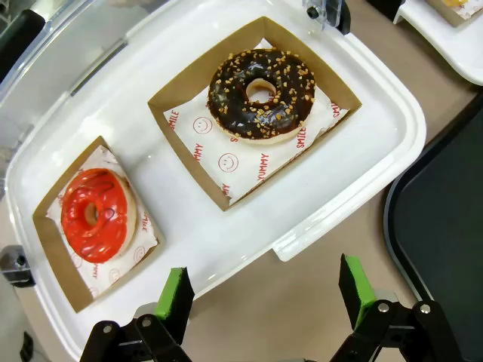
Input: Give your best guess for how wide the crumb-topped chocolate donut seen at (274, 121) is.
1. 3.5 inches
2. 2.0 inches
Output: 1
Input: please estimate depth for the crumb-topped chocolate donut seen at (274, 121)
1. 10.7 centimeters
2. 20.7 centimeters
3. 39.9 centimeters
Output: 2
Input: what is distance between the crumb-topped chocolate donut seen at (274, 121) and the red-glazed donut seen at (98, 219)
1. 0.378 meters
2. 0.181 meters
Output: 2
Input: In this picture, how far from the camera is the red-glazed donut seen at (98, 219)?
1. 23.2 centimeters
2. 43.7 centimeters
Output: 1
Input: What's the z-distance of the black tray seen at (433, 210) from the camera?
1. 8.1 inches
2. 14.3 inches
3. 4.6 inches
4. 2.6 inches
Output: 1
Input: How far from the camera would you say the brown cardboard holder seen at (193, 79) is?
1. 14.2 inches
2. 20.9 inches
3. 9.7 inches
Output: 3
